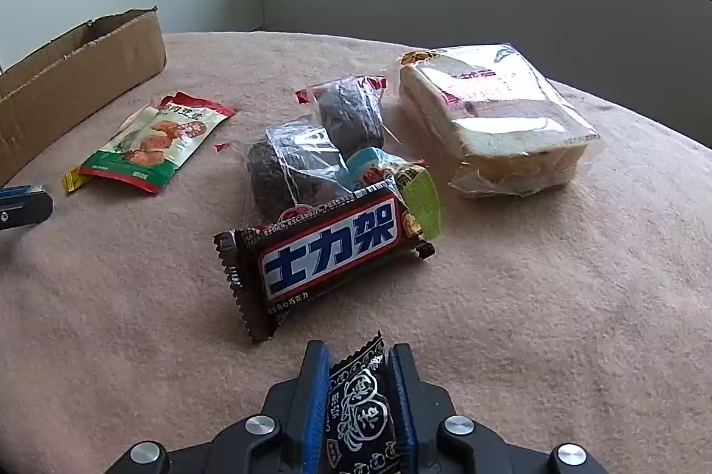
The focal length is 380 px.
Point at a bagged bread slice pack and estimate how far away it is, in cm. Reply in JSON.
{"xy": [515, 139], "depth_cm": 16.6}
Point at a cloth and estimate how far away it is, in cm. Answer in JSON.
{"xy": [623, 311], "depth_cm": 13.5}
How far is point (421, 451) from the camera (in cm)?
7.2
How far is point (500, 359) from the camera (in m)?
0.125
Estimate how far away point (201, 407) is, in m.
0.114
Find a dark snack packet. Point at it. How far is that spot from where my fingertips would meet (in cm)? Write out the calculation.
Where the fingertips would meet: at (355, 361), depth: about 12.9 cm
Dark snack packet: at (282, 265), depth: about 13.0 cm
Forward = object depth - fingertip depth = 13.0 - 12.9 = 0.1 cm
Right of the fingertips: about -2.6 cm
Down from the fingertips: about -3.4 cm
Total distance = sqrt(forward^2 + right^2 + down^2) = sqrt(0.1^2 + (-2.6)^2 + (-3.4)^2) = 4.3 cm
